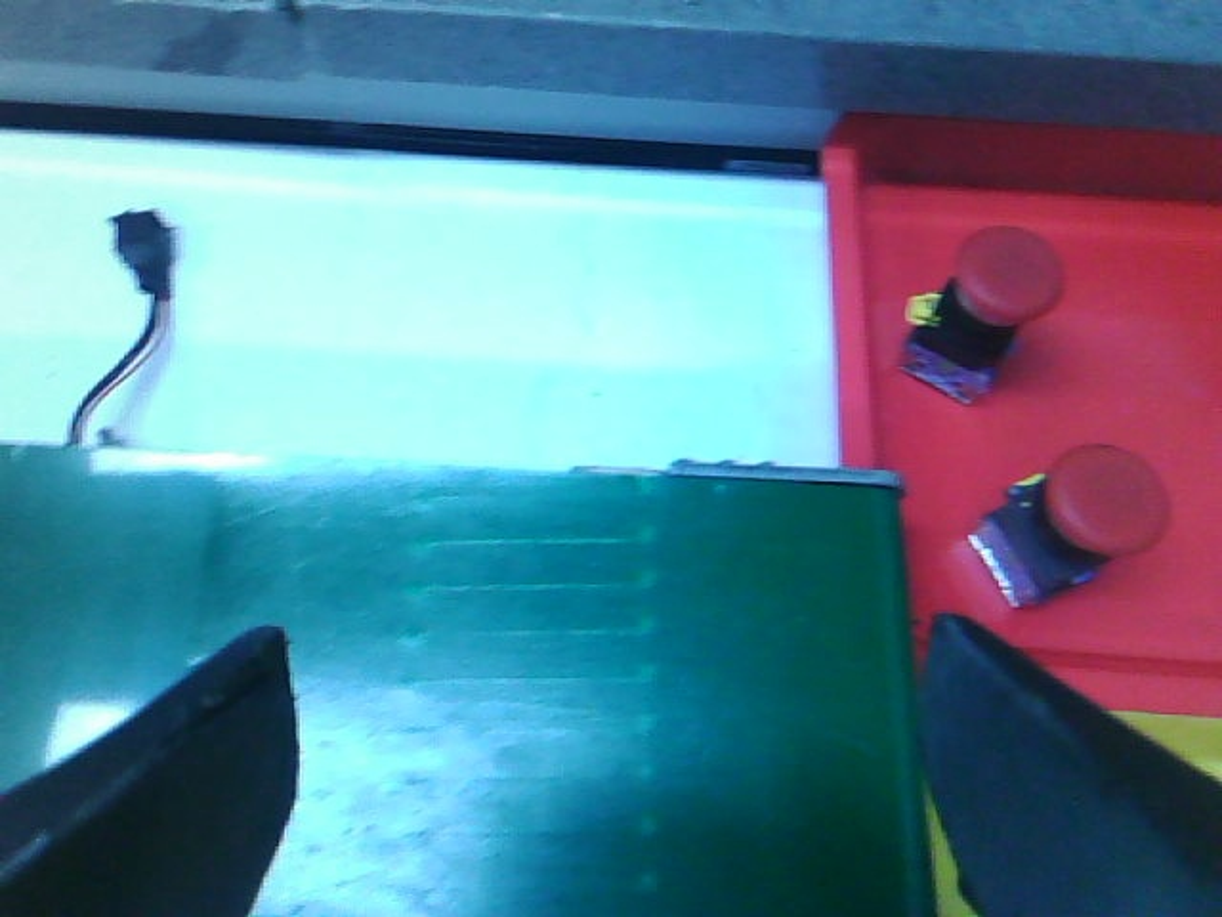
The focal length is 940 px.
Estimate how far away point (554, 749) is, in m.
0.284
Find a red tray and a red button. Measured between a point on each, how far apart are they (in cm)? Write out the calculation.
Red tray: pixel (1121, 367), depth ≈ 41.2 cm
Red button: pixel (1104, 497), depth ≈ 30.7 cm
Difference across the image ≈ 8.0 cm
Depth difference = 41.2 − 30.7 = 10.5 cm
Distance = √(difference across the image² + depth difference²) = √(8.0² + 10.5²) = 13.2 cm
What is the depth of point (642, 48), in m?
0.366
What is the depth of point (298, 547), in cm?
30.5
